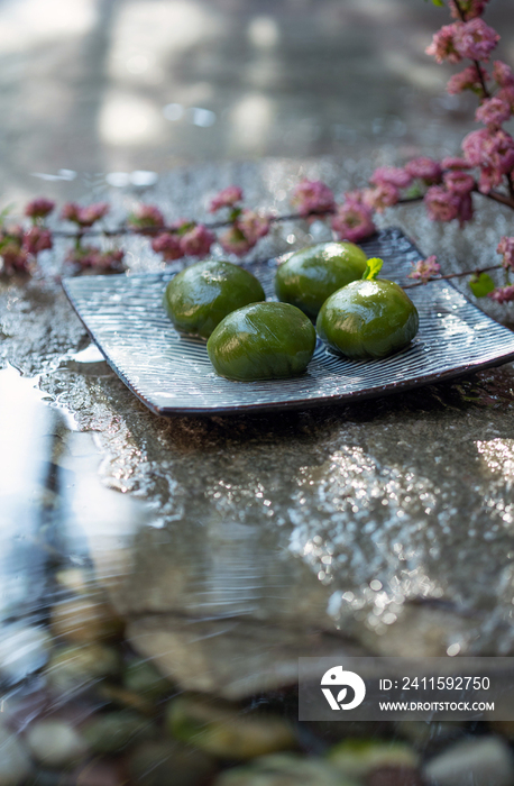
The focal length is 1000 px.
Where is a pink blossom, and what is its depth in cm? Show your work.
Location: (245, 232)
Opposite edges: (225, 249), (266, 216)
Size in pixels = sqrt((266 - 225)^2 + (249 - 216)^2) = 53 px
Real size: about 3.3 cm
Depth = focal length * real size / size in pixels = 1000 * 3.3 / 53 = 62.3 cm
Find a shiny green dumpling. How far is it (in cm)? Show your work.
Location: (263, 343)
Opposite edges: (208, 352), (314, 334)
Size in pixels = sqrt((314 - 208)^2 + (352 - 334)^2) = 108 px
Real size: about 5.0 cm
Depth = focal length * real size / size in pixels = 1000 * 5.0 / 108 = 46.3 cm
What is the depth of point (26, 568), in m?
0.421
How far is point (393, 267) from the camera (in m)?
0.573
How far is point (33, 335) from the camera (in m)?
0.571
